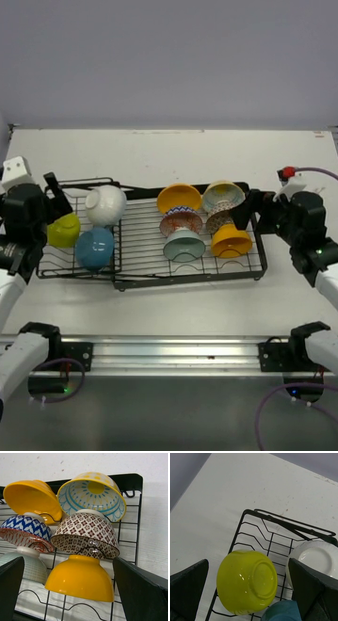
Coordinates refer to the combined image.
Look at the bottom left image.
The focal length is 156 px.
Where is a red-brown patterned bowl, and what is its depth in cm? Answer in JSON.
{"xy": [84, 533], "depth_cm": 20.5}
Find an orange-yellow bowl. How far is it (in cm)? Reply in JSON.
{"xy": [33, 496], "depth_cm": 32.3}
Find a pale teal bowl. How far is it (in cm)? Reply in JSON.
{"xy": [34, 567], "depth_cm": 26.8}
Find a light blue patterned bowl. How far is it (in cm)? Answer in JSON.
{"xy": [92, 494], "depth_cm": 30.4}
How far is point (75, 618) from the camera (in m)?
0.304
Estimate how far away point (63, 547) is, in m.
0.296
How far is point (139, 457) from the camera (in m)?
0.329
